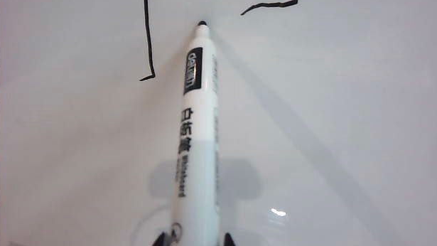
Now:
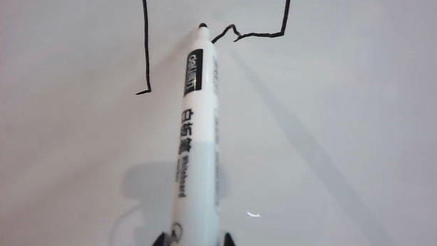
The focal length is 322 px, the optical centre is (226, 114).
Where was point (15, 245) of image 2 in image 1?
[43, 245]
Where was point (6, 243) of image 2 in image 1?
[35, 243]
